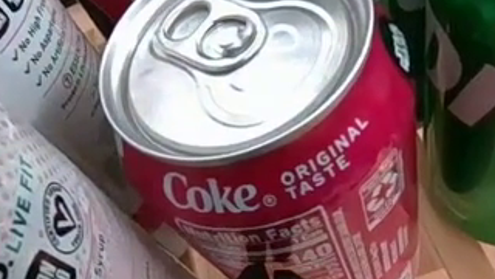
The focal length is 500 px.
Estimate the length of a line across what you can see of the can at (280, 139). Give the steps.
Physical size ~ 5.3 cm
Edges: (146, 199), (408, 84)
Size in pixels = sqrt((408 - 146)**2 + (199 - 84)**2) = 286 px
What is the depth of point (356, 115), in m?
0.083
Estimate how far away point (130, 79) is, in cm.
9.1
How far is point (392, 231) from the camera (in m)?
0.111
